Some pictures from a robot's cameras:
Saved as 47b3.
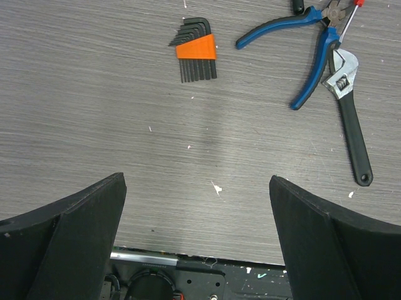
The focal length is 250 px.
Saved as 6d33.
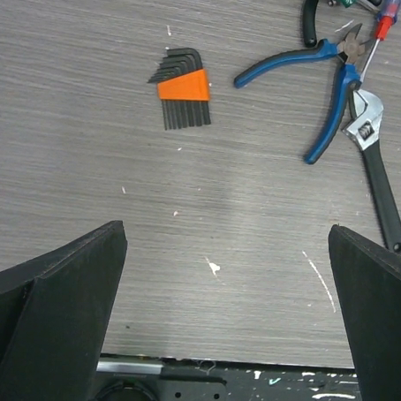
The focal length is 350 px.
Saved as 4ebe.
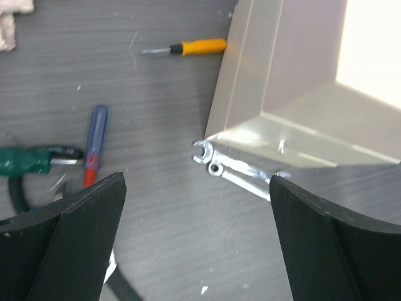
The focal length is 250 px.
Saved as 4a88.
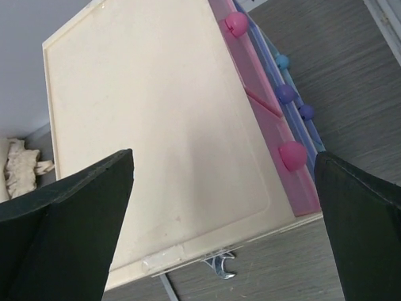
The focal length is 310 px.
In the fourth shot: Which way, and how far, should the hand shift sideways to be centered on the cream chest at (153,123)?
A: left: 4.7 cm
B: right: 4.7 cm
A
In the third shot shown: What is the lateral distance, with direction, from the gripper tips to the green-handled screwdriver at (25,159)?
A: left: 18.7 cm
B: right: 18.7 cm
A
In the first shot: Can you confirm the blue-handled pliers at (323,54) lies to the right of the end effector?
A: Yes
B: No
A
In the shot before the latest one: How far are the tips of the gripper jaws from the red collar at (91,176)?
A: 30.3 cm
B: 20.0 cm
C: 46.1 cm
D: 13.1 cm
B
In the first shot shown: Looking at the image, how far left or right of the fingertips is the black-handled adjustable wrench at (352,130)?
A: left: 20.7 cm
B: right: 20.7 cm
B
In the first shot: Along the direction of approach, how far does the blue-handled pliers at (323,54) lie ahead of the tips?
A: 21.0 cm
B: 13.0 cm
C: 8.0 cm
A
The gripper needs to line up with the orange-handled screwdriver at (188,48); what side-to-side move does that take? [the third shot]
Left: 1.7 cm.
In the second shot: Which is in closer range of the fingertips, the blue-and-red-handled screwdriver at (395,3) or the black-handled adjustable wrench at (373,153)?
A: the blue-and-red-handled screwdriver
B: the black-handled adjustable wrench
B
